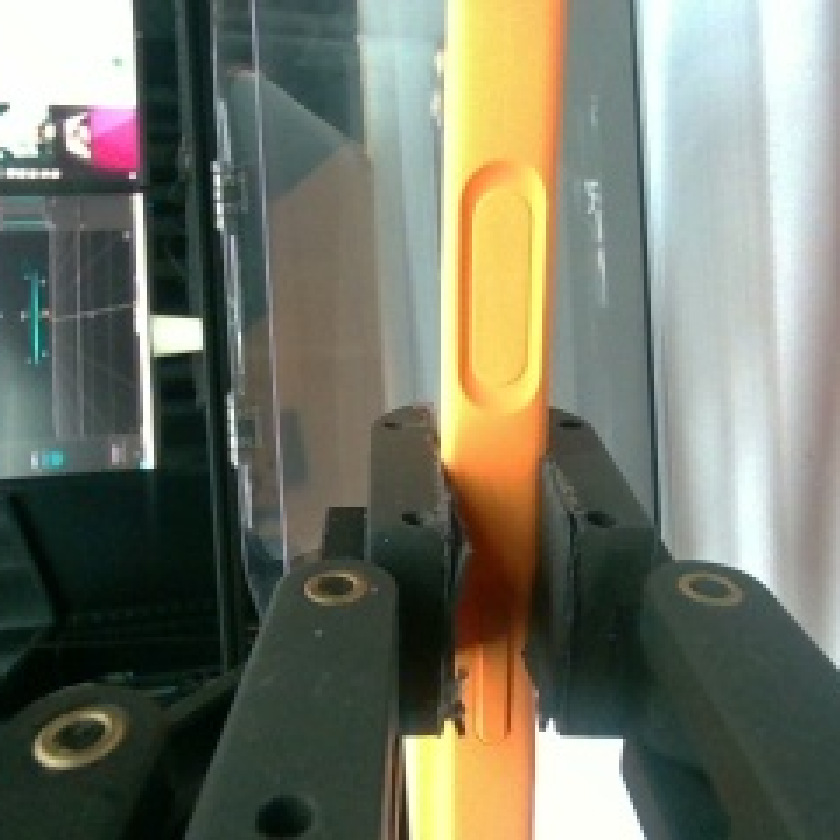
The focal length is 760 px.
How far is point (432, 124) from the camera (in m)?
0.175
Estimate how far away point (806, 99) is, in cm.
14.5
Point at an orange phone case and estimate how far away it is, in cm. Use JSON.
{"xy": [505, 33], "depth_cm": 7.9}
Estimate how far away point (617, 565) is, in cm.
7.7
